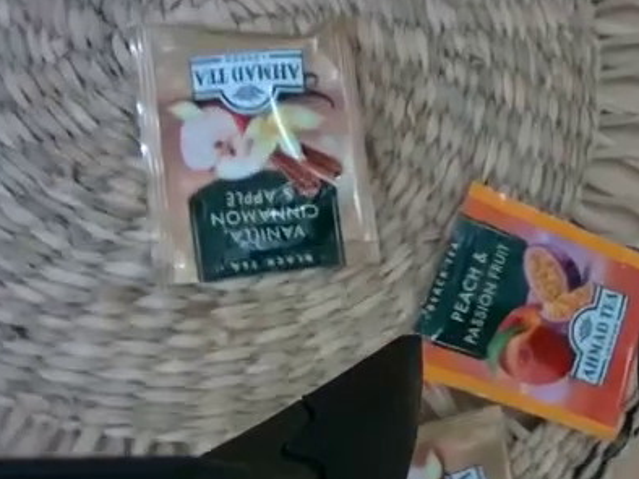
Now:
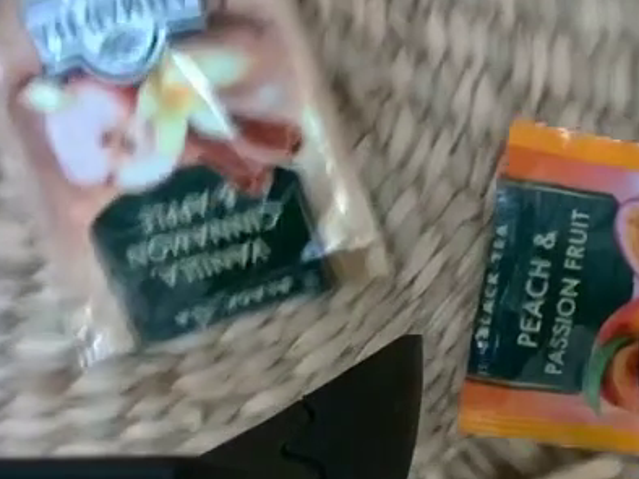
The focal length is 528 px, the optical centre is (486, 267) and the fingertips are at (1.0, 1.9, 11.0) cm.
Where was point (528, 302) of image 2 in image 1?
[462, 293]
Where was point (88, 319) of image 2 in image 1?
[170, 255]
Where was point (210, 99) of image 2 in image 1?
[291, 135]
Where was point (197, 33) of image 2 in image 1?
[294, 96]
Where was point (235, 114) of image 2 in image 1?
[306, 147]
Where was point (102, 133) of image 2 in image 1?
[217, 141]
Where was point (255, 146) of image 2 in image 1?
[314, 167]
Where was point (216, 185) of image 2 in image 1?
[283, 186]
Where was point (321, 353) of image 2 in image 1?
[319, 308]
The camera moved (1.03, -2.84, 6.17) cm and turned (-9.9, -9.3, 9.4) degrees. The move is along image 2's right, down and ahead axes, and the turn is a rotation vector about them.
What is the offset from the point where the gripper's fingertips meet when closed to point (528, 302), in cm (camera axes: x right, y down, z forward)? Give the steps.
Same point in image 1: (462, 293)
Lens distortion: small
Without the rotation = (462, 293) rotated by (9.9, 9.3, -9.4) degrees = (545, 198)
Parallax in y = 198 - 302 = -104 px
Pixels from centre = 198 - 267 = -69 px
Depth = (focal length · move down - pixels from centre · move ahead) / parallax = (528 · (-2.84) - (-69) · 6.17) / (-104) = (-1499.52 - (-425.73)) / (-104) = -1073.79 / (-104) = 10.3 cm
Right of the camera = (x - centre x) · depth / focal length = (528 - 486) · 10.3 / 528 = 0.8 cm
Down from the camera = (y - centre y) · depth / focal length = (302 - 267) · 10.3 / 528 = 0.7 cm
Offset = (right, down, depth) - fingertips = (0.8, 0.7, 10.3) - (1.0, 1.9, 11.0) = (-0.2, -1.2, -0.7) cm
Between the fingers? maybe
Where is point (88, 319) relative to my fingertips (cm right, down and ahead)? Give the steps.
Same point in image 1: (170, 255)
Lens distortion: small
Without the rotation = (170, 255) rotated by (9.9, 9.3, -9.4) degrees = (269, 209)
Parallax in x = 269 - 88 = 181 px
Pixels from centre = 269 - 486 = -217 px
Depth = (focal length · move right - pixels from centre · move ahead) / parallax = (528 · 1.03 - (-217) · 6.17) / 181 = (543.84 - (-1338.89)) / 181 = 1882.73 / 181 = 10.4 cm
Right of the camera ≈ -8.0 cm
Down from the camera ≈ 1.0 cm
Offset = (right, down, depth) - fingertips = (-8.0, 1.0, 10.4) - (1.0, 1.9, 11.0) = (-9.0, -0.9, -0.6) cm
Between the fingers? no
